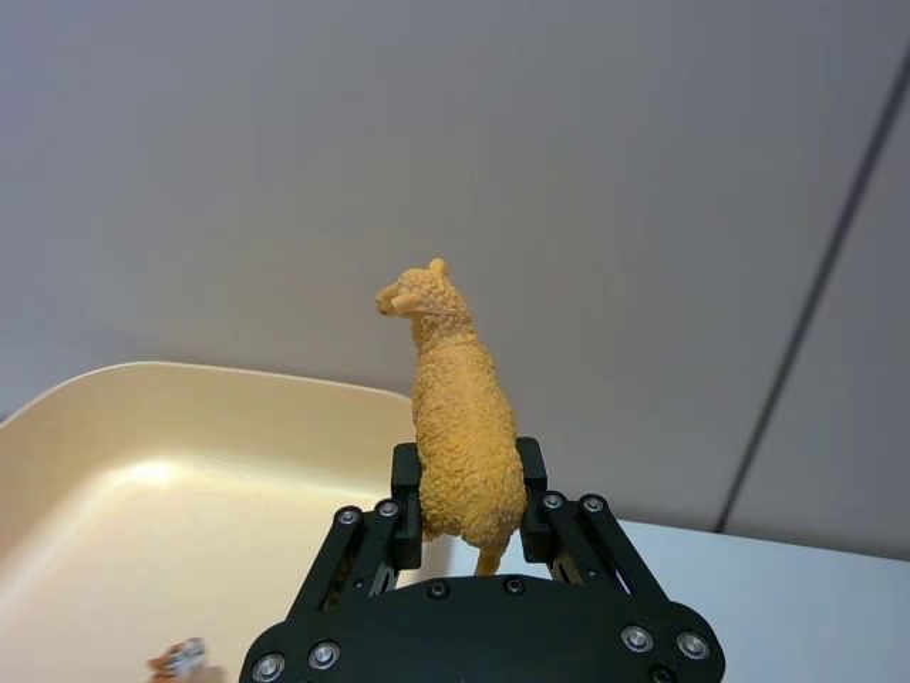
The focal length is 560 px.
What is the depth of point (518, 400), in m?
0.36
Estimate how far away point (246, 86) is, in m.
0.28
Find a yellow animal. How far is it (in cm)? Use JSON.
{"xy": [472, 483], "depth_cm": 15.2}
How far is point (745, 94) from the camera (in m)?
0.25
